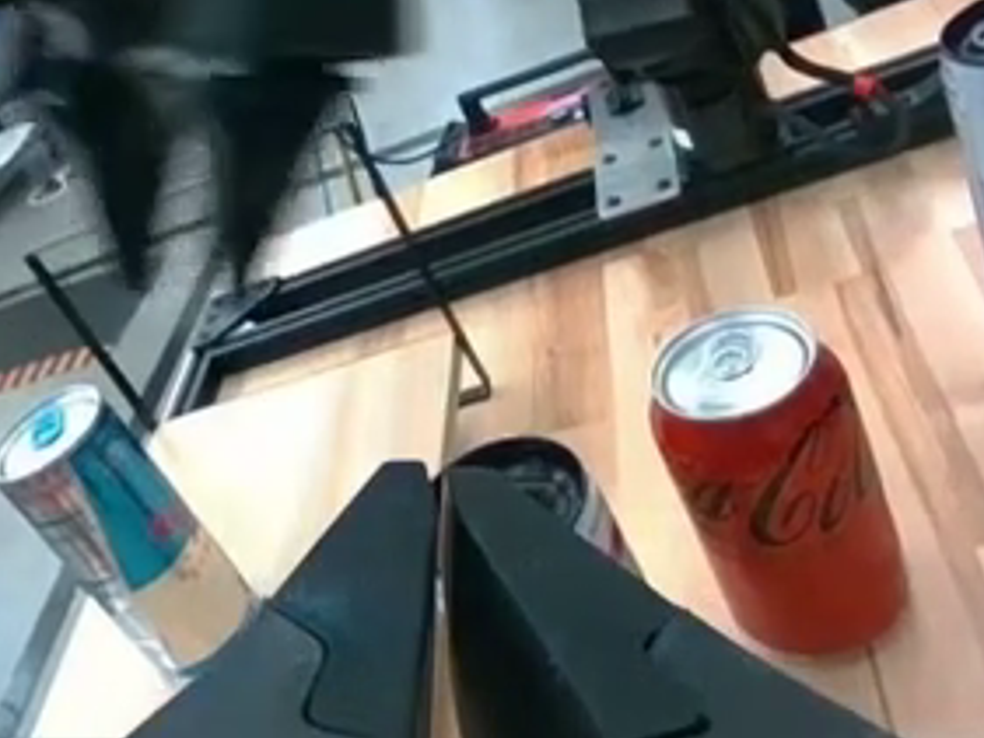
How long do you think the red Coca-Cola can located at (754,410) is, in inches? 5.0 inches end to end.
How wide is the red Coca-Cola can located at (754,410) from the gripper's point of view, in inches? Something like 2.4 inches.
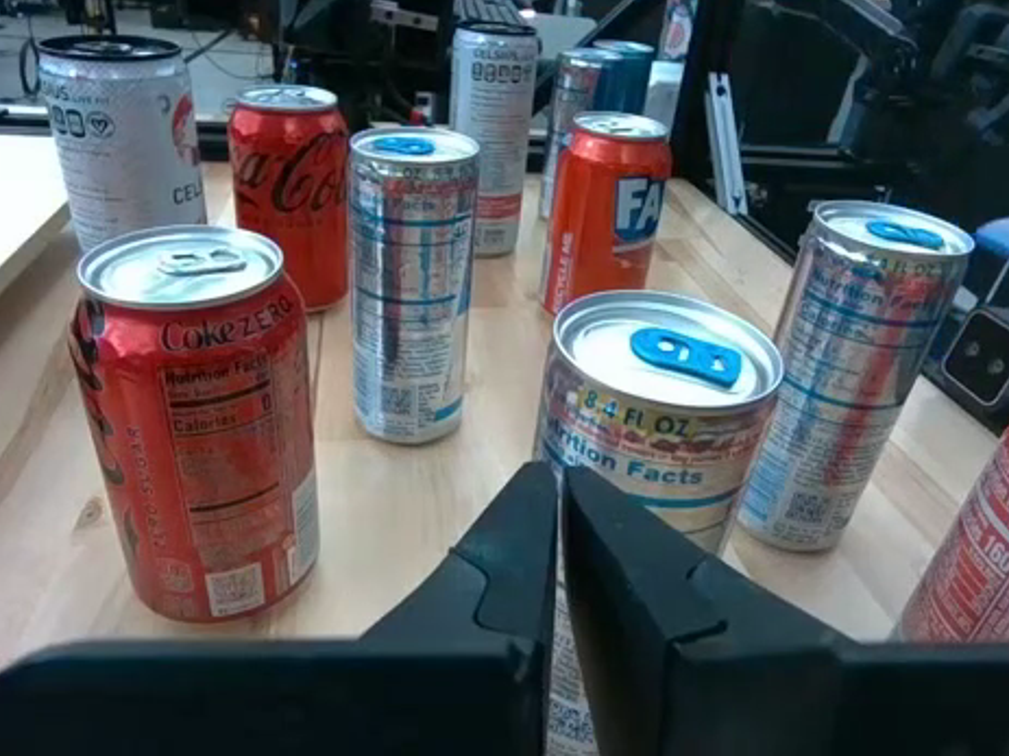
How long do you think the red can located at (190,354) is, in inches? 5.1 inches end to end.
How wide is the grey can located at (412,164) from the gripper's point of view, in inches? Something like 1.9 inches.
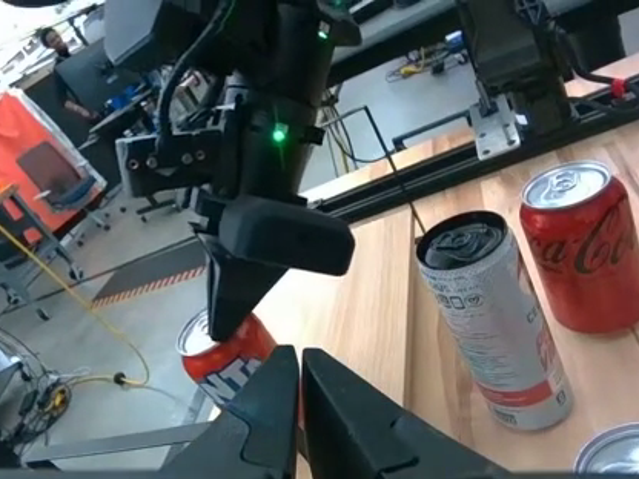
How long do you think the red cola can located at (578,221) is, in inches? 5.0 inches end to end.
